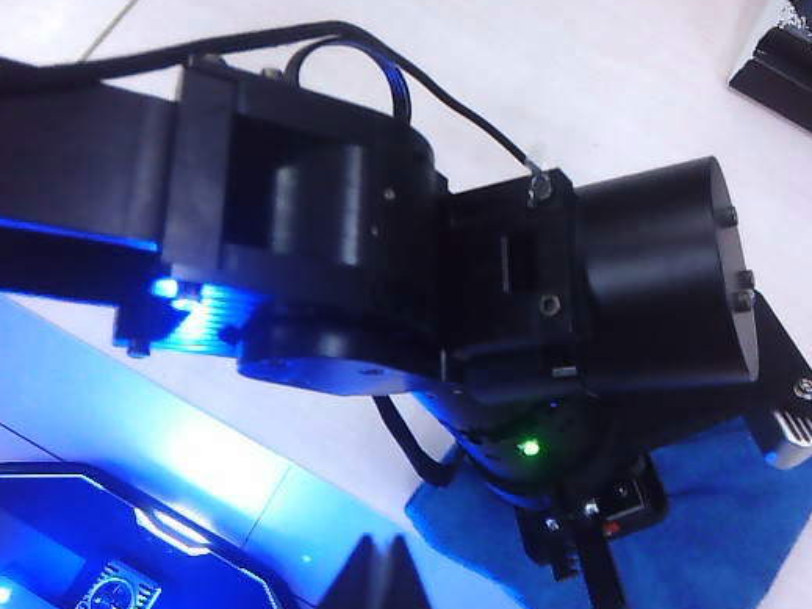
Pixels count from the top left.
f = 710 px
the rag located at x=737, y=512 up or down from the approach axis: down
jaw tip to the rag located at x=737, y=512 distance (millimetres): 292
